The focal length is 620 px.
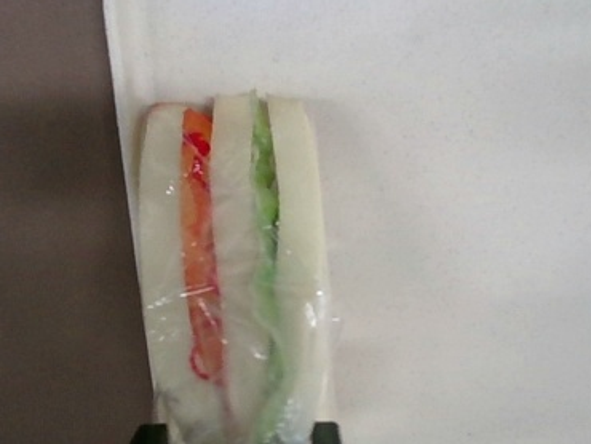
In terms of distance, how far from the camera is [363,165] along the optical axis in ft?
0.68

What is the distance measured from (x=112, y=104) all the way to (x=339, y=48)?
2.90 inches

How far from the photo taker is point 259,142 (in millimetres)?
169

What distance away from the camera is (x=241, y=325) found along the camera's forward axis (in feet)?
0.48

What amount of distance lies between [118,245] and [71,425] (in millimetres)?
73

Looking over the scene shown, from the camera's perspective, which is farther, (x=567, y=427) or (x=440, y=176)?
(x=567, y=427)

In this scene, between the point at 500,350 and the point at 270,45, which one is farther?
the point at 500,350

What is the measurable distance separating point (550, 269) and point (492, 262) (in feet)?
0.07

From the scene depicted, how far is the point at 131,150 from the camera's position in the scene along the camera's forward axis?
0.20 m

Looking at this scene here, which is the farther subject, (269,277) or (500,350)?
(500,350)

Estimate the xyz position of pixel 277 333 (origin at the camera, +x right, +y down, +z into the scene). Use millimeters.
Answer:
(-4, 26, 146)

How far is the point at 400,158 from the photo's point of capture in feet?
0.68

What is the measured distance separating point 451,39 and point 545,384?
13.6 cm

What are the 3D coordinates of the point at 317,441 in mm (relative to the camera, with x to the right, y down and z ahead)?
(5, 51, 143)

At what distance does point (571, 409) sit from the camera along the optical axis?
0.24 m

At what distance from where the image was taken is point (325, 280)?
0.15 meters

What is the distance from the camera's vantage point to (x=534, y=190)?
0.21 metres

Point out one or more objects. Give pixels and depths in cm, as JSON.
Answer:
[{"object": "sandwich", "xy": [232, 288], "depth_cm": 15.0}]
